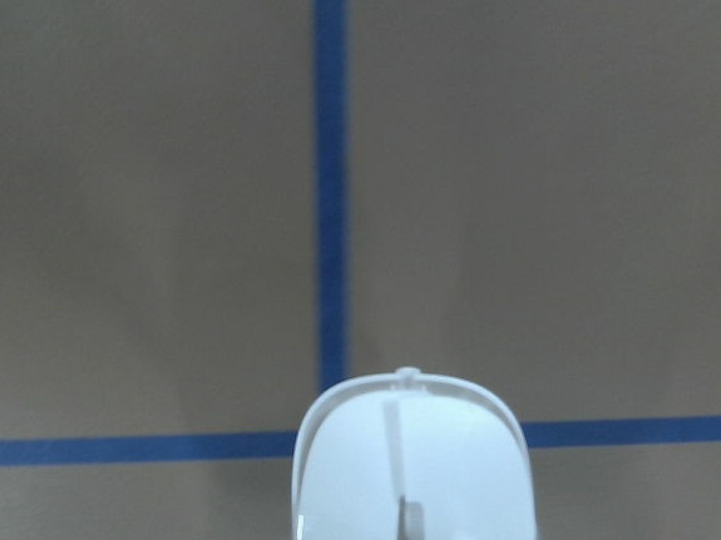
Question: Distance of the spot at 277,159 from the lens?
1. 201 millimeters 2. 379 millimeters
Answer: 1

Question: Give me the depth of the spot at 70,414.
1. 598 millimeters 2. 213 millimeters 3. 1003 millimeters 4. 357 millimeters
Answer: 2

Question: Looking at this photo, what's the depth of the spot at 368,6?
1. 195 millimeters 2. 389 millimeters 3. 97 millimeters
Answer: 1

Question: Could you estimate how far the spot at 172,460 is from the camera?
1. 217 millimeters 2. 873 millimeters 3. 436 millimeters
Answer: 1

Question: What depth would a depth sensor at the camera report for the spot at 316,302?
1. 682 millimeters 2. 461 millimeters 3. 211 millimeters 4. 312 millimeters
Answer: 3

